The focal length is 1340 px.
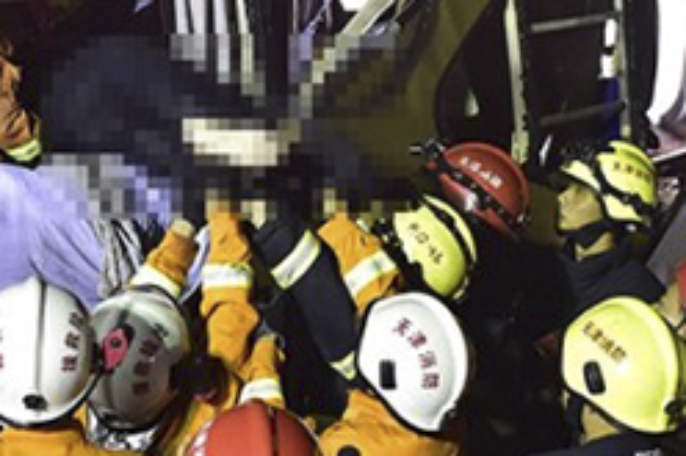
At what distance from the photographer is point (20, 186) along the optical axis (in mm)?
3811

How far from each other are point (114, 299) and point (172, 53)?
0.77 metres

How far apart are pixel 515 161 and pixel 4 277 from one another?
2016 millimetres

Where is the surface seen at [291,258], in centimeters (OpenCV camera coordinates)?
(-15, 9, 390)

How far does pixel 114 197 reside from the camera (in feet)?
12.7

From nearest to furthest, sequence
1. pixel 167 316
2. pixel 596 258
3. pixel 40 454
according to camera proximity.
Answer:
pixel 40 454 → pixel 167 316 → pixel 596 258

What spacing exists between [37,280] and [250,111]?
108 cm

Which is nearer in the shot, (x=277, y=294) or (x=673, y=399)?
(x=673, y=399)

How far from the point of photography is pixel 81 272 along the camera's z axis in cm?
400

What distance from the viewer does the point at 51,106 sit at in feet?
12.9

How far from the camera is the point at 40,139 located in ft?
12.8

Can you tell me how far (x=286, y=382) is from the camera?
4.09 metres

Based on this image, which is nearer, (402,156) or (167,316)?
(167,316)

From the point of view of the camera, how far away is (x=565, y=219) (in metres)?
4.66

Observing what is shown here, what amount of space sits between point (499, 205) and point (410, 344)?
150 cm

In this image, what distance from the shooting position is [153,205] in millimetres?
3931

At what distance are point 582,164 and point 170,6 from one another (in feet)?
5.19

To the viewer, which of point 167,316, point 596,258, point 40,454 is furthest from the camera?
point 596,258

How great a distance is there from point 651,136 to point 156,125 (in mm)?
2736

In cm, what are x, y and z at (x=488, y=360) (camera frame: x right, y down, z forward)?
(52, 47, 486)

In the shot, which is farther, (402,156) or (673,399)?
(402,156)

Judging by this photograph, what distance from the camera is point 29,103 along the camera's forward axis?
3916 mm

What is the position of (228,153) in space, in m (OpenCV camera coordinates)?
(-0.33, -0.22, 3.86)
